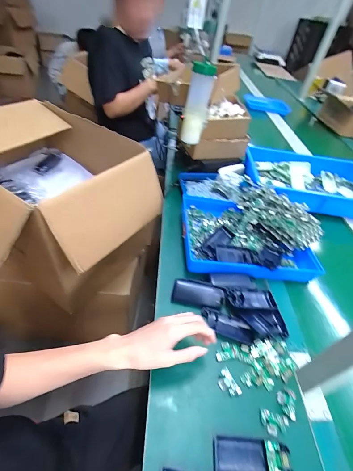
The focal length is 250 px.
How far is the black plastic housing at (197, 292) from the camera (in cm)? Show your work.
Edge pixels: (172, 290), (224, 299)
Physical size ≈ 10.6 cm
Apparent size = √((224 − 172)² + (299 − 290)²) = 53 px
Depth = focal length × physical size / apparent size = 250 × 10.6 / 53 = 50.0 cm
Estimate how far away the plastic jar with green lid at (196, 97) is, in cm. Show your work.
Edge pixels: (205, 60), (190, 145)
Physical size ≈ 22.8 cm
Apparent size = √((205 − 190)² + (145 − 60)²) = 86 px
Depth = focal length × physical size / apparent size = 250 × 22.8 / 86 = 66.3 cm
